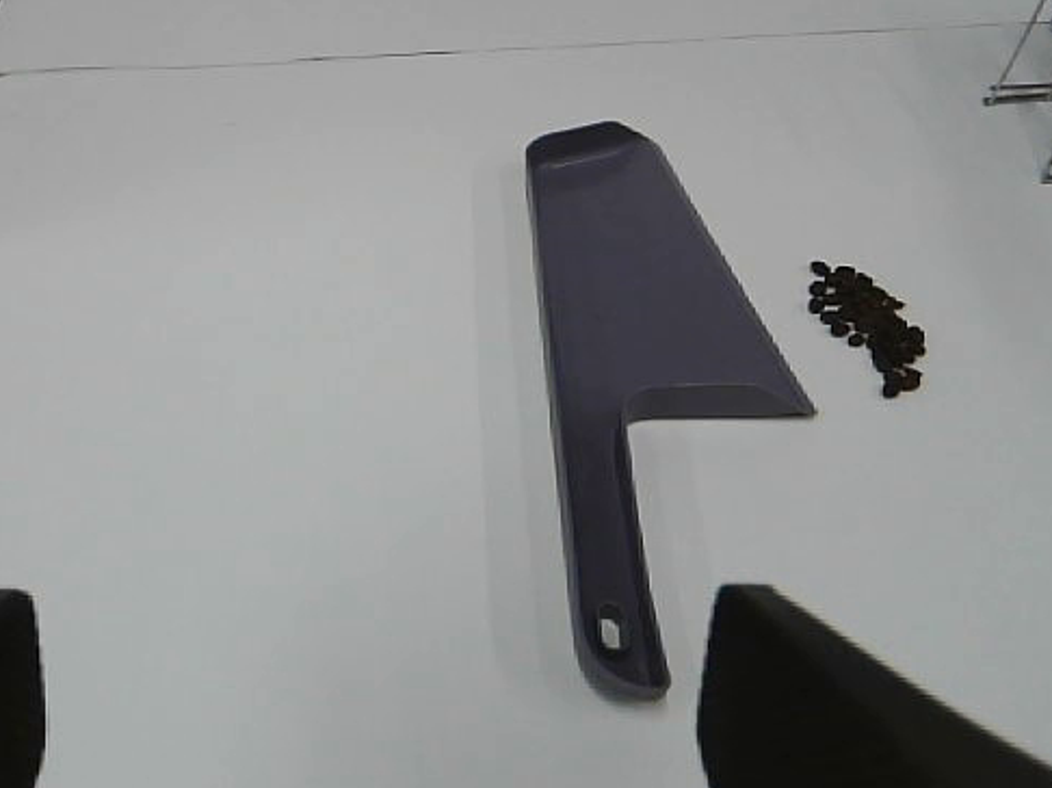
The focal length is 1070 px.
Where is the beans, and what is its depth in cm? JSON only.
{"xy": [869, 321], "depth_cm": 52.1}
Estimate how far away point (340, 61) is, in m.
0.688
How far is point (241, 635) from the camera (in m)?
0.415
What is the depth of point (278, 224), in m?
0.584
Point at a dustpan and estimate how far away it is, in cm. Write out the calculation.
Position in the image: (637, 343)
Edges: (548, 420), (806, 394)
Apparent size = √((806 − 548)² + (420 − 394)²) = 259 px
Real size ≈ 11.9 cm
Distance = focal length × real size ÷ apparent size = 1070 × 11.9 ÷ 259 = 49.2 cm
